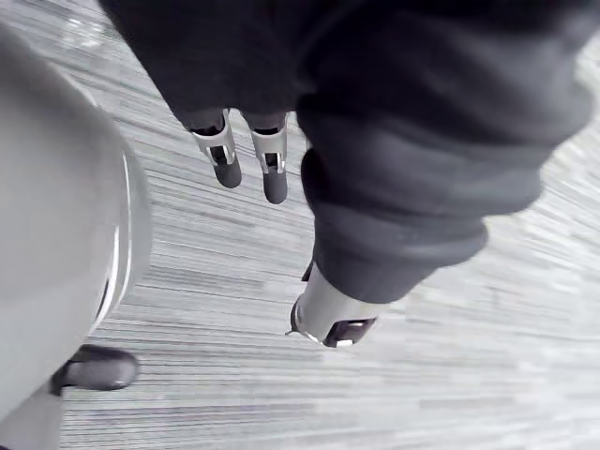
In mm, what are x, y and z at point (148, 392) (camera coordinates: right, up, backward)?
(-292, -285, -520)

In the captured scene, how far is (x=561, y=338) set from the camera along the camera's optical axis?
107.4 cm

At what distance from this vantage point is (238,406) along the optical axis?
1.922 feet

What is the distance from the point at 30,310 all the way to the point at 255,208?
0.482 meters

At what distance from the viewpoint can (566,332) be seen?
43.03 inches

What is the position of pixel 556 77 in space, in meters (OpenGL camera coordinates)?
(0.042, 0.027, -0.046)

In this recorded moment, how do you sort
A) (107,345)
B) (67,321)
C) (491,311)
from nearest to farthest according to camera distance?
(67,321), (107,345), (491,311)

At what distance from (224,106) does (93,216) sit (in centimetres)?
10.1

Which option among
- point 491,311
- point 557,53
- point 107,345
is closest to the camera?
point 557,53

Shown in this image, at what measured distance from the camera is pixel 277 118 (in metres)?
0.125

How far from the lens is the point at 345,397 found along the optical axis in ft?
2.274

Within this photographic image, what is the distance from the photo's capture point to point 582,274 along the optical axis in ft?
3.754

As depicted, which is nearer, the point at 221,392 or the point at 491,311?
the point at 221,392

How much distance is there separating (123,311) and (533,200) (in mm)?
600

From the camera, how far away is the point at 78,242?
143 millimetres

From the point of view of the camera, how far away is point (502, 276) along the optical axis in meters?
0.931

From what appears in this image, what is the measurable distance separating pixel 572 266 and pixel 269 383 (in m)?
1.262

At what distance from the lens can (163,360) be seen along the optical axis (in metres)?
0.532

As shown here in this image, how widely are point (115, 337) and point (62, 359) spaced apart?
1.308 ft

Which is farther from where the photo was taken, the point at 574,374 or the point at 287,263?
the point at 574,374

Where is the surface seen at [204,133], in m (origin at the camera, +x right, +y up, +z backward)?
(-0.053, 0.054, -0.146)

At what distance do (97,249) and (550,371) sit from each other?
145.2cm

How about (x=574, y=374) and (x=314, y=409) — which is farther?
(x=574, y=374)
